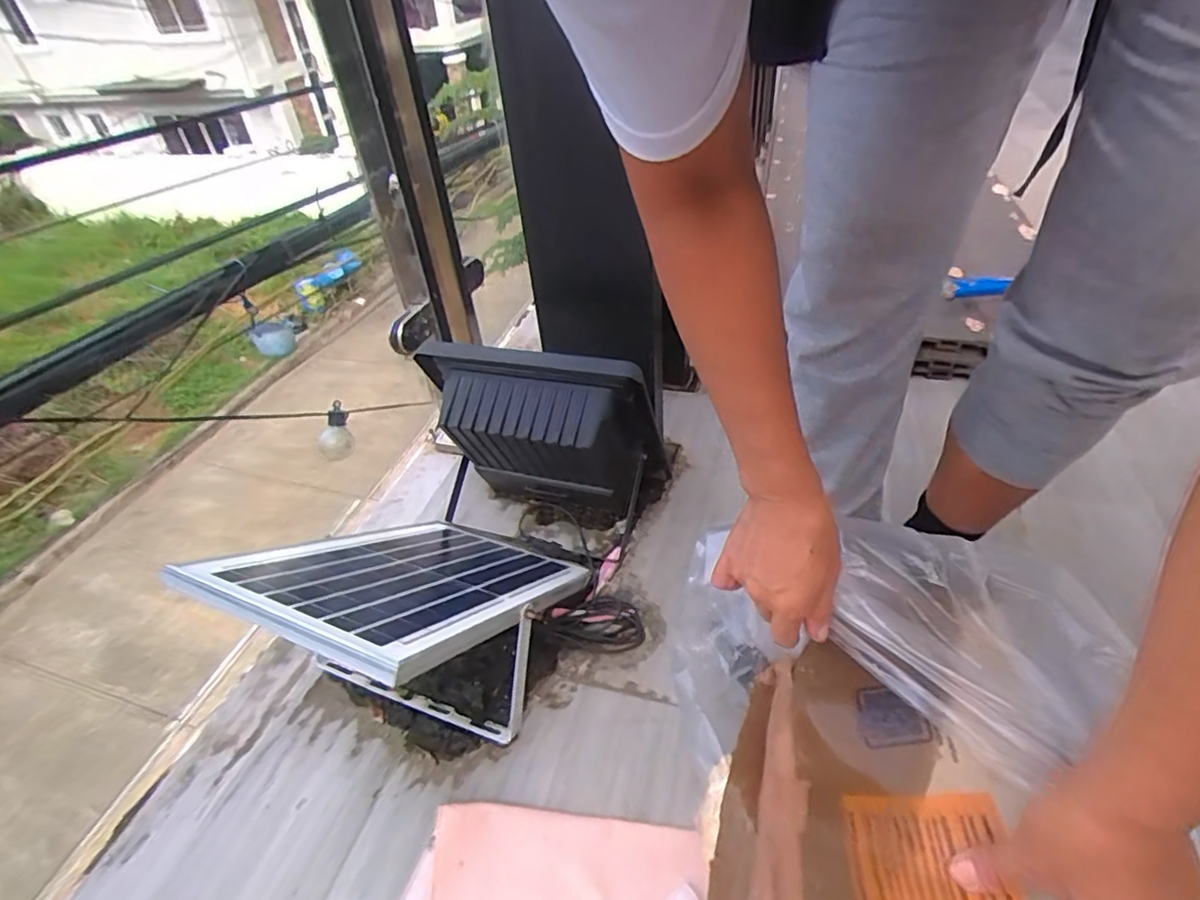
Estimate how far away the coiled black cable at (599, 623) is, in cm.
66.6
